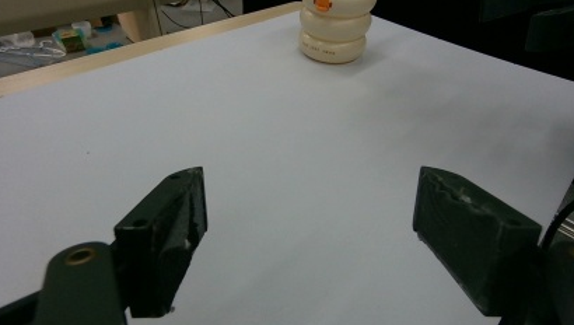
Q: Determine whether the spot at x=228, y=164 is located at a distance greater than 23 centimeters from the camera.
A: yes
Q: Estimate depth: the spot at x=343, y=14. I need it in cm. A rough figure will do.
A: about 40 centimeters
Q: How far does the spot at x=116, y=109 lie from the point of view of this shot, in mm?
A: about 345 millimeters
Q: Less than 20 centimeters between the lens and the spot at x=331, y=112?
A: no
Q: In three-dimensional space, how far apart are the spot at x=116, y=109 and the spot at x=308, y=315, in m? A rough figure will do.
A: about 0.30 meters
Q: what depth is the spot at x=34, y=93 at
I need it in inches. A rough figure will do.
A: about 14 inches
